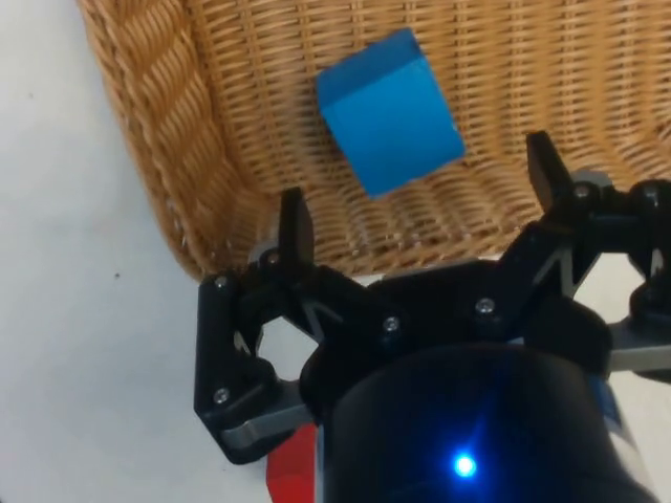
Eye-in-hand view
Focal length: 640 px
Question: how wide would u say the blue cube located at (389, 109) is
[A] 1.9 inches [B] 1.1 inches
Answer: A

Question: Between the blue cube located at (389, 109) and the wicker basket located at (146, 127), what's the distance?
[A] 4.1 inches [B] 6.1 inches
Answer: A

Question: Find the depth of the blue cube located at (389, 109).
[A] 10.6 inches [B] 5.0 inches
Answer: A

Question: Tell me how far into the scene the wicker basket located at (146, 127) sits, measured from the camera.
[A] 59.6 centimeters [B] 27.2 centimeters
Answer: B

